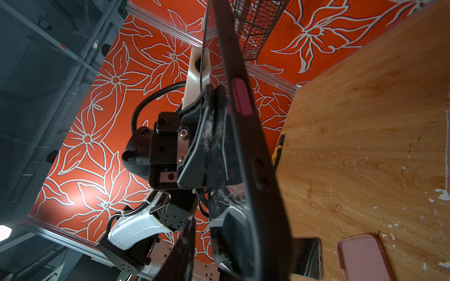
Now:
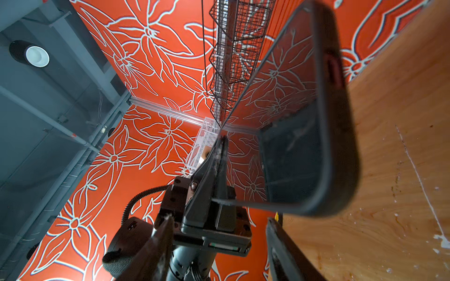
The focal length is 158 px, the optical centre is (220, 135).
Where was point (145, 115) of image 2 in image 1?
[146, 31]
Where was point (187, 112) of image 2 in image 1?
[195, 34]
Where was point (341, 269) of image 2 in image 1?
[329, 201]
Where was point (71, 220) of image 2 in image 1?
[83, 135]
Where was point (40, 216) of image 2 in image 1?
[49, 128]
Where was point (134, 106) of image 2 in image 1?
[131, 17]
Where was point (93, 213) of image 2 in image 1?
[103, 131]
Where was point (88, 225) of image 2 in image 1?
[100, 142]
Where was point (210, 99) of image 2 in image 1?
hidden
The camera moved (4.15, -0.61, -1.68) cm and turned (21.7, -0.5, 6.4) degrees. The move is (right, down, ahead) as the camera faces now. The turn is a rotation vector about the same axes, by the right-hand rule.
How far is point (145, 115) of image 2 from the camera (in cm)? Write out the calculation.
Match in image 1: (146, 31)
Lens distortion: small, but non-square pixels can throw off triangulation
Estimated depth ≈ 94.6 cm
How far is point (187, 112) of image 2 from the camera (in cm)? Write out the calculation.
Match in image 1: (195, 34)
Lens distortion: small, but non-square pixels can throw off triangulation
Estimated depth ≈ 92.0 cm
